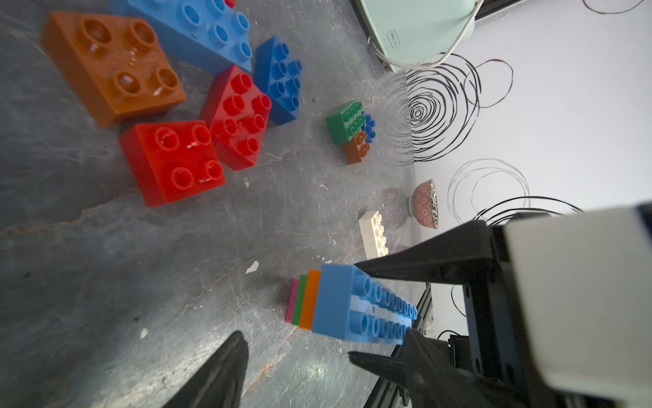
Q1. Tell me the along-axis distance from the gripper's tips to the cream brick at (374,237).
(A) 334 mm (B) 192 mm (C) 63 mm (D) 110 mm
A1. B

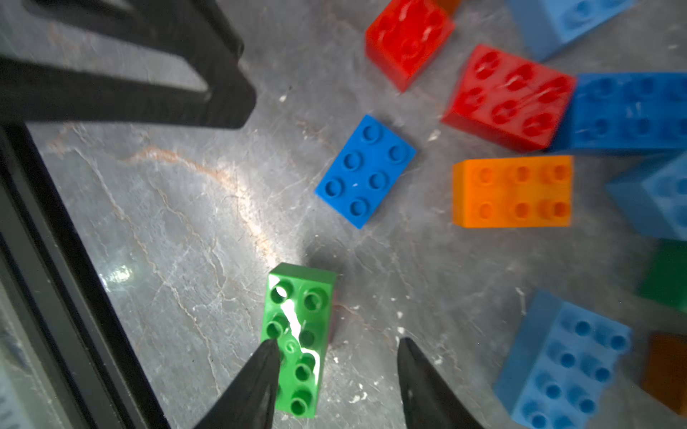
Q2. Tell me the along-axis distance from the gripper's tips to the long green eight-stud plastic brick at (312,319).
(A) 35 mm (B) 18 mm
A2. B

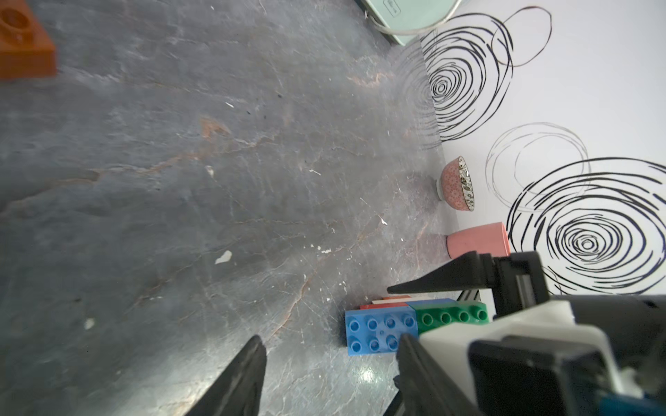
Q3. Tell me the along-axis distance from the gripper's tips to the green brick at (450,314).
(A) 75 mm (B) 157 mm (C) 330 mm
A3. A

